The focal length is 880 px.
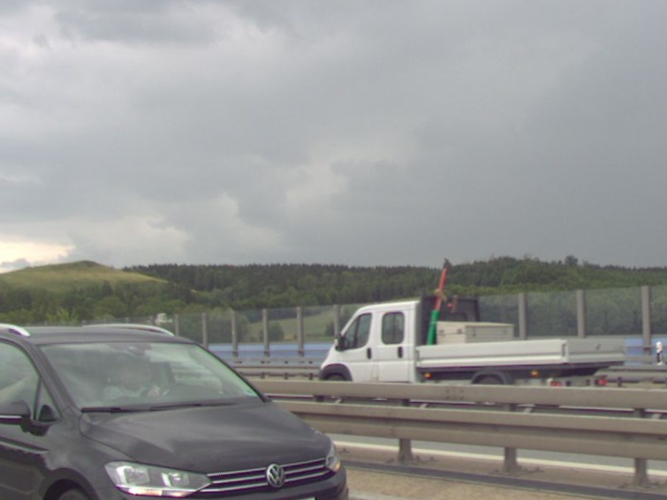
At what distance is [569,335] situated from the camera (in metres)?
14.7

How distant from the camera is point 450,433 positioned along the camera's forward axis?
8030 mm

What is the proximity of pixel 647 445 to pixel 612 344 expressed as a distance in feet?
29.6

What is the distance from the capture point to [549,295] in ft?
50.1

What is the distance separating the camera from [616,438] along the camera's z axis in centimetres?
682

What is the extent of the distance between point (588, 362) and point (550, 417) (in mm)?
6408

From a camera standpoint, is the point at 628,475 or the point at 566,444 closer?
the point at 566,444

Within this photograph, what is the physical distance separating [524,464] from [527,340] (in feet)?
18.6

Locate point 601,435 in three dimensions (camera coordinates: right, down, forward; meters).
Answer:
(2.23, 1.46, 6.91)

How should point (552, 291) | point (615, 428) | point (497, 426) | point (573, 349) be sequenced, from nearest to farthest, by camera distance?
point (615, 428)
point (497, 426)
point (573, 349)
point (552, 291)

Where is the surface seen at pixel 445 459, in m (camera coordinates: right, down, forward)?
(1.30, 2.25, 9.49)

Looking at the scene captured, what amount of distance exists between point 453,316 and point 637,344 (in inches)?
151

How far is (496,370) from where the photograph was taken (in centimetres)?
1536

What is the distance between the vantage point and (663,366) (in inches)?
512

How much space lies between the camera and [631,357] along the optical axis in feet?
44.0

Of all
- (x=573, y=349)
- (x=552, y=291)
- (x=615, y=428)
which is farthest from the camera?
(x=552, y=291)

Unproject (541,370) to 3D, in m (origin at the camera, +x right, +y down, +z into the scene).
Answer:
(3.63, 1.99, 14.65)

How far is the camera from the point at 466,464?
890 centimetres

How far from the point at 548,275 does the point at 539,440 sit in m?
8.35

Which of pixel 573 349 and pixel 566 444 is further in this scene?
pixel 573 349

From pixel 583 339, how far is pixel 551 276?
1312 millimetres

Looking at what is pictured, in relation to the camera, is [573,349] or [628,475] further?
[573,349]

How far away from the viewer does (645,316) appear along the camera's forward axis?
2243 cm
